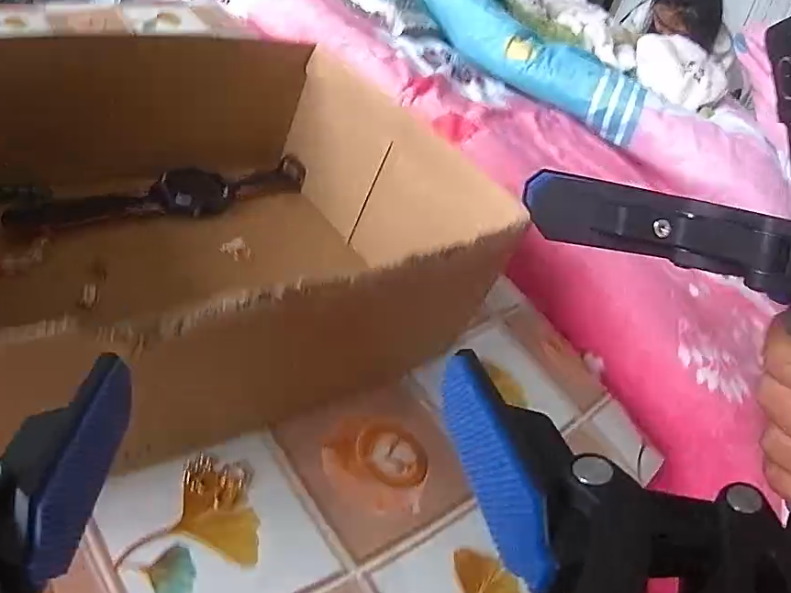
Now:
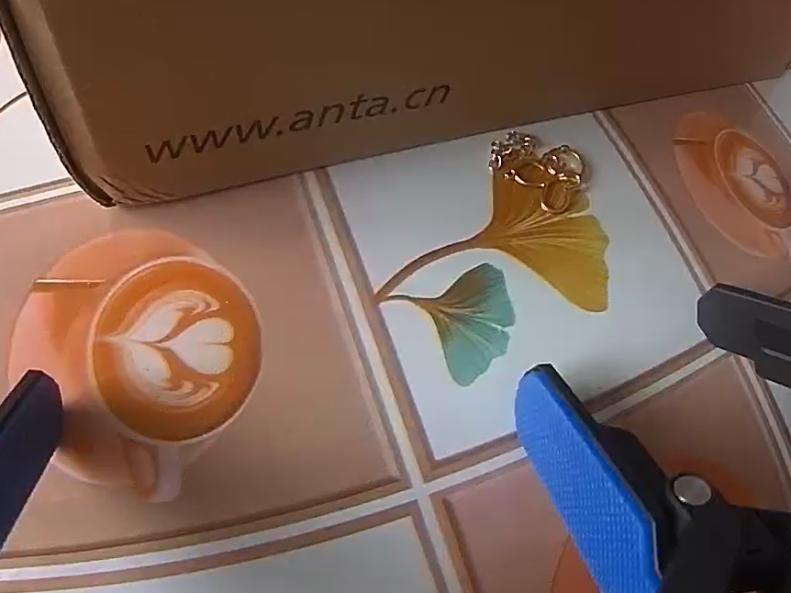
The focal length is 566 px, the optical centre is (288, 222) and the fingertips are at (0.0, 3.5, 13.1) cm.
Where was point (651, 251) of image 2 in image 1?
[292, 524]
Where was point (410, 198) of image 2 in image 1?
[135, 503]
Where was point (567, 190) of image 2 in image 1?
[232, 493]
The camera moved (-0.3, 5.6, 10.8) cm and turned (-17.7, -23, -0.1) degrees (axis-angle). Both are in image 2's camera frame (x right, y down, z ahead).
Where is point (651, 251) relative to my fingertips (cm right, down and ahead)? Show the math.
In image 1: (292, 524)
Lens distortion: too large to triangulate
Depth by eye ≈ 13.7 cm
Right of the camera ≈ 10.3 cm
Down from the camera ≈ 0.8 cm
Offset = (right, down, depth) - fingertips = (10.3, 0.8, 13.7) - (0.0, 3.5, 13.1) = (10.3, -2.7, 0.6) cm
Would closing now pinch that exact spot? no
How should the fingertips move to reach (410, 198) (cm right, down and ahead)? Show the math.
In image 1: (135, 503)
Lens distortion: too large to triangulate
Depth by eye ≈ 14.7 cm
Right of the camera = (x - centre x) · depth / focal length = (410 - 288) · 14.7 / 566 = 3.2 cm
Down from the camera = (y - centre y) · depth / focal length = (198 - 222) · 14.7 / 566 = -0.6 cm
Offset = (right, down, depth) - fingertips = (3.2, -0.6, 14.7) - (0.0, 3.5, 13.1) = (3.2, -4.1, 1.6) cm
Would closing now pinch that exact spot? no
